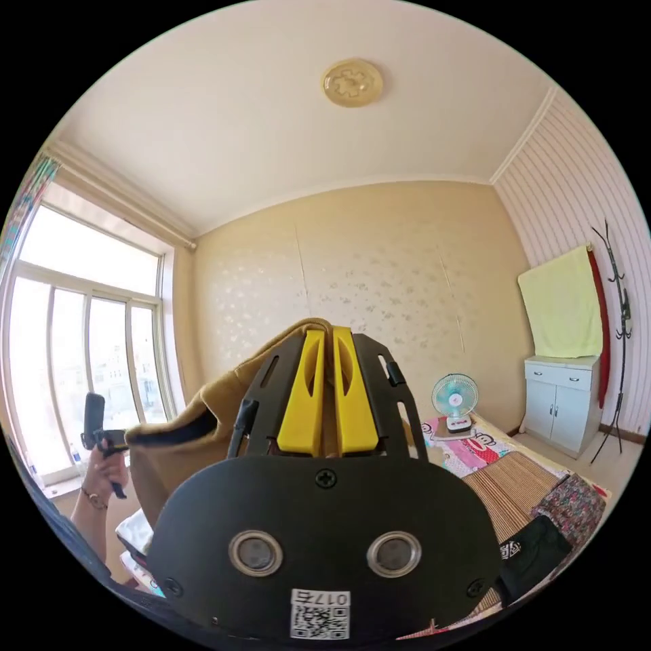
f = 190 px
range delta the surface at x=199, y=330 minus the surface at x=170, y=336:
1 foot
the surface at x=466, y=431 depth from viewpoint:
4 feet
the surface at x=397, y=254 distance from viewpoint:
5 feet
